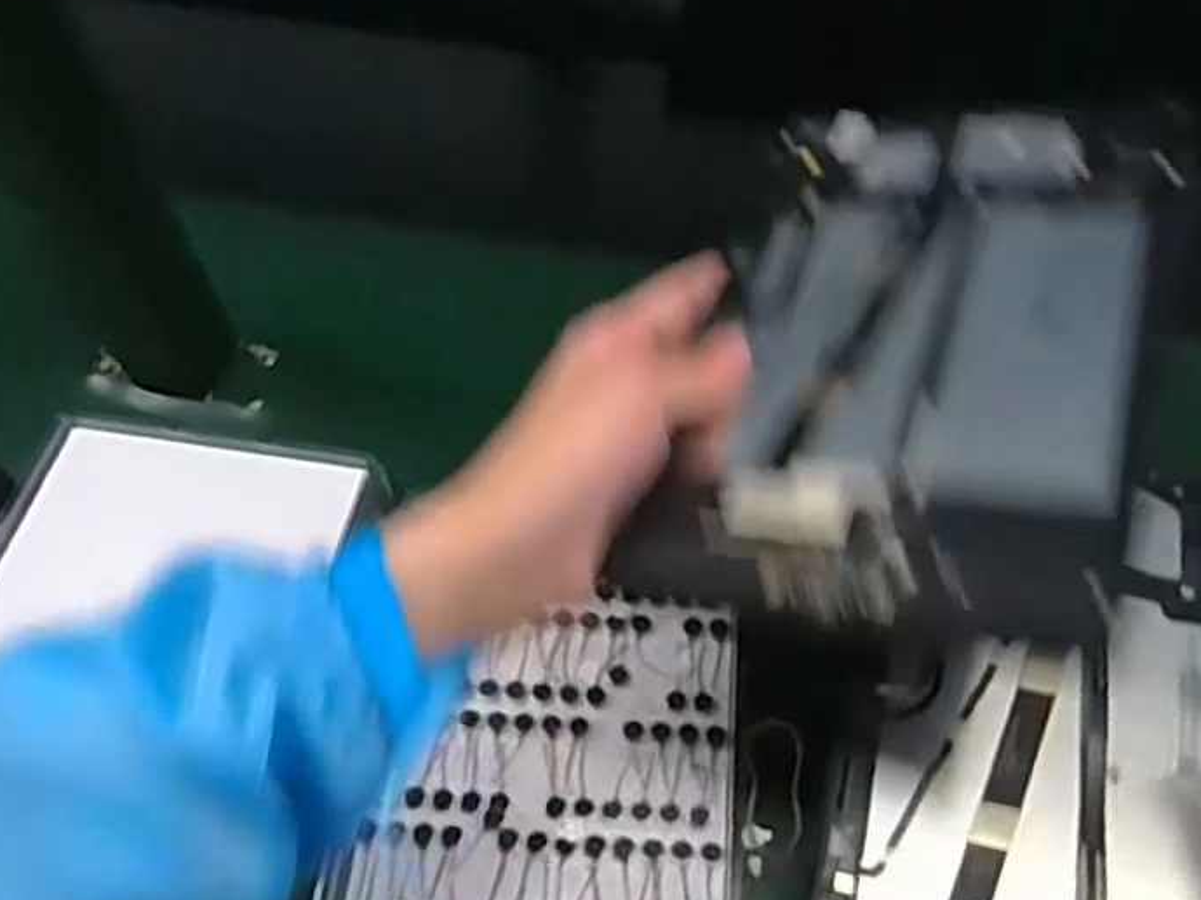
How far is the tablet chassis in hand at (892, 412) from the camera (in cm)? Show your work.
Opposite edges: (611, 546), (1124, 542)
Real size ≈ 17.1 cm
Size in pixels = √((1124 − 611)² + (546 − 542)²) = 513 px
Focal length ≈ 1040 px
Depth = focal length × real size / size in pixels = 1040 × 17.1 / 513 = 34.7 cm
